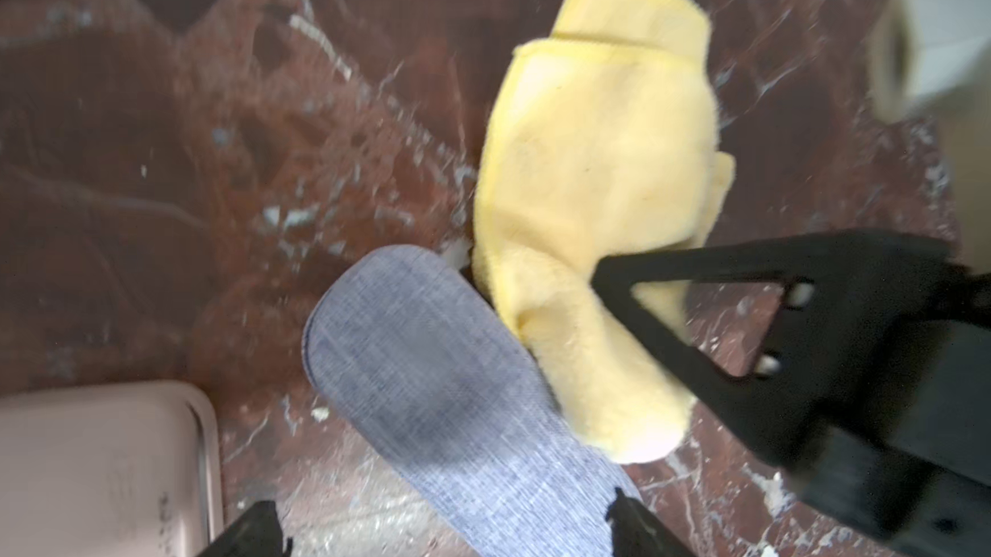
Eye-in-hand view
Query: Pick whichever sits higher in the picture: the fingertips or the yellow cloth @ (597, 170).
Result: The yellow cloth @ (597, 170) is higher in the picture.
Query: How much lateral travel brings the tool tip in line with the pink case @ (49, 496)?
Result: My estimate is 4.3 inches to the left.
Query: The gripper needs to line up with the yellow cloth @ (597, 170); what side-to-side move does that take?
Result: Probably 2.3 inches to the right.
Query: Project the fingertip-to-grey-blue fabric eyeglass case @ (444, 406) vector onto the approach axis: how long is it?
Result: Around 1.6 inches forward.
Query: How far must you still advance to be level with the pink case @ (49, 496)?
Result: Approximately 0.4 inches.
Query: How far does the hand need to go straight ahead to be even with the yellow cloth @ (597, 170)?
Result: The yellow cloth @ (597, 170) is 3.6 inches ahead.
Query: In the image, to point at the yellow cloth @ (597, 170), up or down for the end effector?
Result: Up, in the image.
